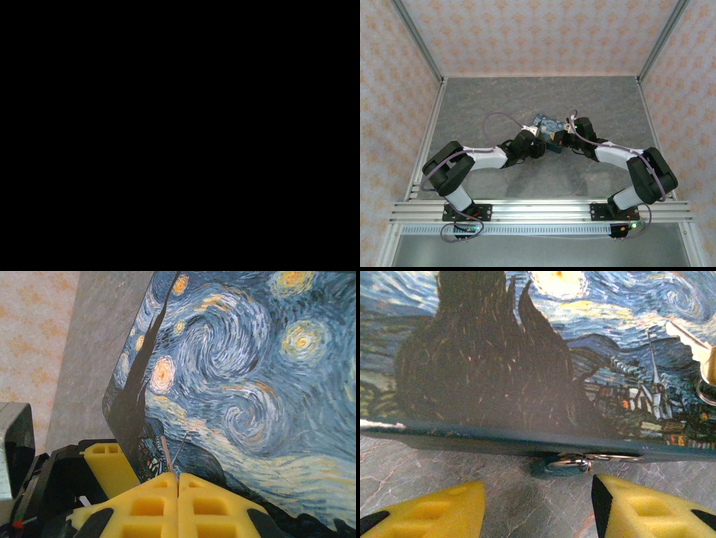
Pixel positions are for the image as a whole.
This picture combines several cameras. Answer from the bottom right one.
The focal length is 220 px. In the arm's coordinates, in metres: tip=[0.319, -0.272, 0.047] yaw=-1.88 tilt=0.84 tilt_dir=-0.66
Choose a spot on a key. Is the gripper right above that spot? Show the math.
Key: at (692, 346)
Going straight down, the gripper lands at: (517, 484)
Offset right in the image ≈ 0.049 m
Offset up in the image ≈ 0.051 m
Image right, in the arm's axes = (cos(yaw), sin(yaw)) = (cos(-1.88), sin(-1.88)) = (-0.304, -0.953)
Image up, in the arm's axes = (-sin(yaw), cos(yaw)) = (0.953, -0.304)
Move = offset right × image right + offset up × image up = 0.049 × (-0.304, -0.953) + 0.051 × (0.953, -0.304) = (0.034, -0.062) m
New position = tip + move = (0.319, -0.272) + (0.034, -0.062) = (0.353, -0.334) m
Distance to move = √(0.034² + (-0.062)²) = 0.071 m
Lined up (within 0.02 m)? 0.071 ≥ 0.02, so no
